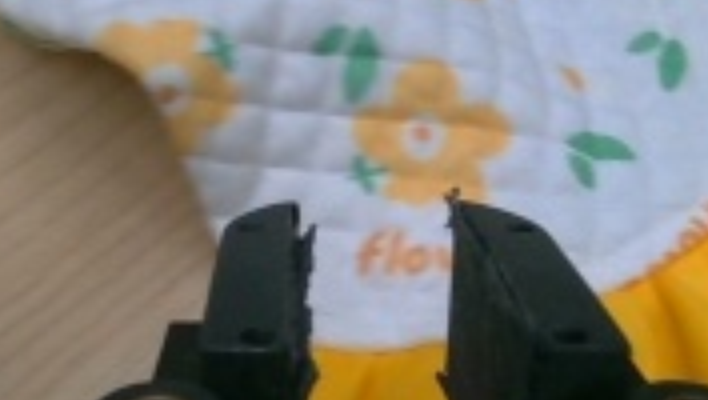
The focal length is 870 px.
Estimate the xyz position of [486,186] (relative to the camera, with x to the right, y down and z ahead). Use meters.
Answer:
(0.025, -0.003, 0.172)

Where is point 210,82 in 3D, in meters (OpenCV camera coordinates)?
(-0.027, -0.022, 0.163)

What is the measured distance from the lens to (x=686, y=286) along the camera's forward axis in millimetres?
168

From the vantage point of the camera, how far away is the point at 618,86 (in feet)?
0.612

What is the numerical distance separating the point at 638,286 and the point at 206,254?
0.084 meters

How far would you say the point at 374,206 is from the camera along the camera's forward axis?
0.554 ft

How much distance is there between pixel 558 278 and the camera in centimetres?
8.7

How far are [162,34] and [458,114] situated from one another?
5.9cm

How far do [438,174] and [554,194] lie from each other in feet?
0.075

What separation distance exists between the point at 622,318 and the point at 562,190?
2.7 centimetres

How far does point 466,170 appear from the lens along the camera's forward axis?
0.172 meters

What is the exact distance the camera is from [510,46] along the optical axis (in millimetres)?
182

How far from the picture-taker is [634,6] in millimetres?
198

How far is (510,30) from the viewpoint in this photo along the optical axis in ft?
0.607

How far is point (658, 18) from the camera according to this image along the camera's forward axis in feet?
0.644

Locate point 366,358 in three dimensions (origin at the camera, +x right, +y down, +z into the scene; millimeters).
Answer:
(2, 28, 156)

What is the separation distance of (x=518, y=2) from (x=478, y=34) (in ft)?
0.071
